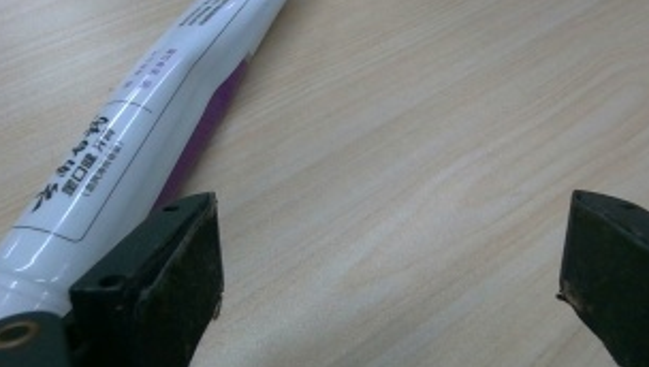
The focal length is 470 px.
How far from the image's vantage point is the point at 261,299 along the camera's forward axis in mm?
137

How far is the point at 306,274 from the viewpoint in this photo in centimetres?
14.1

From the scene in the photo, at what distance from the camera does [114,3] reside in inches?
8.46

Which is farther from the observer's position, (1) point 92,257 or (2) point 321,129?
(2) point 321,129

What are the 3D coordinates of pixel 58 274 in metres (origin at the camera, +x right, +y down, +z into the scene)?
(-0.063, 0.021, 0.114)

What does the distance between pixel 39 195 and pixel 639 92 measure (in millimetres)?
217

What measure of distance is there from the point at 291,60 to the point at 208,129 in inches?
1.91

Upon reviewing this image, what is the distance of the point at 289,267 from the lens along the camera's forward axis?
143 mm

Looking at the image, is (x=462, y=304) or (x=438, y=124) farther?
(x=438, y=124)

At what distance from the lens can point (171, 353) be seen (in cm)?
7.4

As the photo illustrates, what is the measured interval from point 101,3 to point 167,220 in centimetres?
17.3

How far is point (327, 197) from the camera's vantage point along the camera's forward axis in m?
0.16

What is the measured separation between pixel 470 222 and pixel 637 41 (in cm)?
13.3

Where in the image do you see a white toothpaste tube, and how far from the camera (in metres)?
[133,124], 0.138 metres

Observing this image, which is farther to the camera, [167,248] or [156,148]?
[156,148]

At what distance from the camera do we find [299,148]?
168 millimetres

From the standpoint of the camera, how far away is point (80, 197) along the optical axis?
0.404ft

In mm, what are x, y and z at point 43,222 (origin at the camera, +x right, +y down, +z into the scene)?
(-69, 10, 119)
